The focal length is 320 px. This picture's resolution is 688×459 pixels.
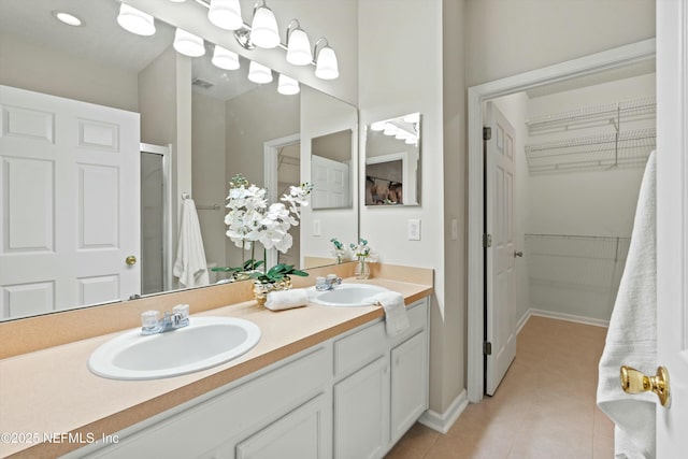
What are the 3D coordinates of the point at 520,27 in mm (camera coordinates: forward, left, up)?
(1931, -1081, 1236)

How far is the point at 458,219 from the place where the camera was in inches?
79.0

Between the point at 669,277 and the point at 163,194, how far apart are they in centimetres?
146

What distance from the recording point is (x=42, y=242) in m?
0.98

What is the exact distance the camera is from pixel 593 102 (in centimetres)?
359

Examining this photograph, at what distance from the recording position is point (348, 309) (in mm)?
1379

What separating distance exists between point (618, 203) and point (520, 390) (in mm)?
2607

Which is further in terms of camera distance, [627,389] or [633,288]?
[633,288]

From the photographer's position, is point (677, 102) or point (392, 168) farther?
point (392, 168)

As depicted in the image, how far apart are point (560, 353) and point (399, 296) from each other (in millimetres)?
2349

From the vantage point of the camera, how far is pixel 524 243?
12.6 feet

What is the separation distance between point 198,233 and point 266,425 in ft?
2.65

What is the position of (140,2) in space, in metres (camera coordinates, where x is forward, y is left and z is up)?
(1.20, 0.77, 0.86)

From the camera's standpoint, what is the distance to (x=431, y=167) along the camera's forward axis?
1862 millimetres

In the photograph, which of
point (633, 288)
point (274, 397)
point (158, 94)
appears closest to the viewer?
point (633, 288)

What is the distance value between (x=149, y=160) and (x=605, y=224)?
14.4 feet

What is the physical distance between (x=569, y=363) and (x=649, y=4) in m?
2.54

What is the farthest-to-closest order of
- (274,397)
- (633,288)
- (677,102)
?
1. (274,397)
2. (633,288)
3. (677,102)

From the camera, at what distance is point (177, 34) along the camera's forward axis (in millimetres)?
1304

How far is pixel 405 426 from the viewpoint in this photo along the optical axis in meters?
1.62

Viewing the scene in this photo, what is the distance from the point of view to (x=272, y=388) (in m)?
0.94

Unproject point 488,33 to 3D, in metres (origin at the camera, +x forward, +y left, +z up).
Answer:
(2.05, -0.94, 1.27)

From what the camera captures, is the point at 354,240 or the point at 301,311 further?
the point at 354,240
